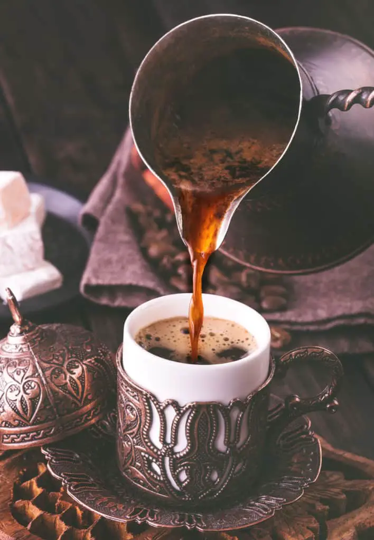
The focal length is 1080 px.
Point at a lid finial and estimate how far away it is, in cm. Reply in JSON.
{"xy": [14, 307], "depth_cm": 46.3}
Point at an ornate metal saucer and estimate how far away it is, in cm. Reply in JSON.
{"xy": [130, 504], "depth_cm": 42.9}
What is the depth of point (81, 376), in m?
0.465
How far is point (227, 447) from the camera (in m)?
0.425
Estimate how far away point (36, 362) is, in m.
0.461
